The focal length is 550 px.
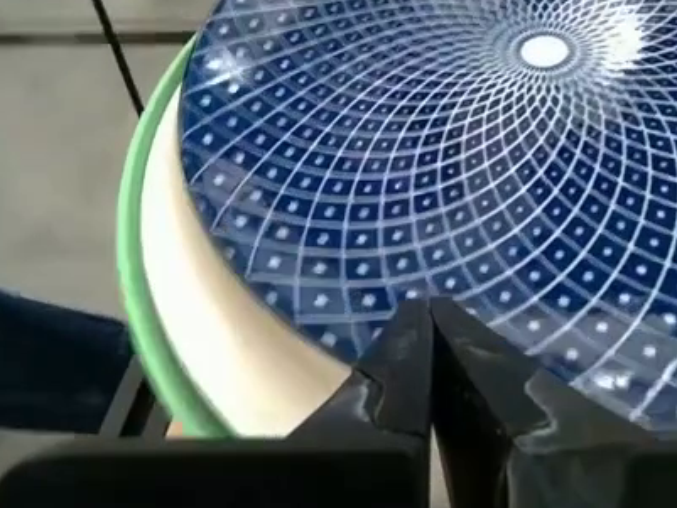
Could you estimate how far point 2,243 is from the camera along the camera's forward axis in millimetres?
1172

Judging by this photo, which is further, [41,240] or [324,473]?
[41,240]

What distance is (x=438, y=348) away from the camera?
8.6cm

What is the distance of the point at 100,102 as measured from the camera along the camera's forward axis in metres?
1.39

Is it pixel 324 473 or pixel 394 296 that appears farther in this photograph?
pixel 394 296

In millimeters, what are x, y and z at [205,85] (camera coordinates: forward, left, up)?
(169, 41, 52)

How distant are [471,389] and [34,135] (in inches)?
60.09

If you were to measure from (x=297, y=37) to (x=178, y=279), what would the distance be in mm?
92

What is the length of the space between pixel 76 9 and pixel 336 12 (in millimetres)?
1817

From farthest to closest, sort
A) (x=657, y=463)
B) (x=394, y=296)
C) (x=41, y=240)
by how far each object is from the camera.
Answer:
(x=41, y=240)
(x=394, y=296)
(x=657, y=463)

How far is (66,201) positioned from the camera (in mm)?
1212

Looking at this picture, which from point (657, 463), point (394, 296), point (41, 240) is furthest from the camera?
point (41, 240)

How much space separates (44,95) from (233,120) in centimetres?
153.1

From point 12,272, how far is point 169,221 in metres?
1.15

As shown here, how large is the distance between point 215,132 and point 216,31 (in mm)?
39

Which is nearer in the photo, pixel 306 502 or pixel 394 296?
pixel 306 502

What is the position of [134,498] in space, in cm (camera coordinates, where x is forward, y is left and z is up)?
(3.5, 1.3, -1.5)

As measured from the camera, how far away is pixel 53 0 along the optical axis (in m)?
1.73

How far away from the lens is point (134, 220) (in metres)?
0.15

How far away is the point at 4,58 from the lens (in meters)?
1.59

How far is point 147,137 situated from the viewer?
0.17 metres

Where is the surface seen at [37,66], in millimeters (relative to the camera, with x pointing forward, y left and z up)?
(1542, 833, 521)

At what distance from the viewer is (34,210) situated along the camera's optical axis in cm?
121.2
